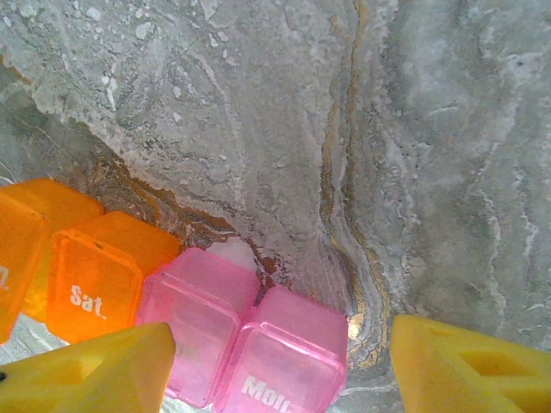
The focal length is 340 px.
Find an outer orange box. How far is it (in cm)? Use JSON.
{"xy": [104, 257], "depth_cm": 8.9}
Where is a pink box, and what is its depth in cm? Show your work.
Pixel: (287, 361)
Edges: (236, 344), (343, 386)
Apparent span = √((343 − 236)² + (386 − 344)²) = 115 px
True span ≈ 2.9 cm
Distance = focal length × true span ÷ apparent span = 340 × 2.9 ÷ 115 = 8.6 cm
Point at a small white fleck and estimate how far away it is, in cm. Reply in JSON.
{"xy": [92, 13], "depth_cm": 9.3}
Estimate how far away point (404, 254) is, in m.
0.091
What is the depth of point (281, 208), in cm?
9.7
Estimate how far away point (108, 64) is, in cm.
9.7
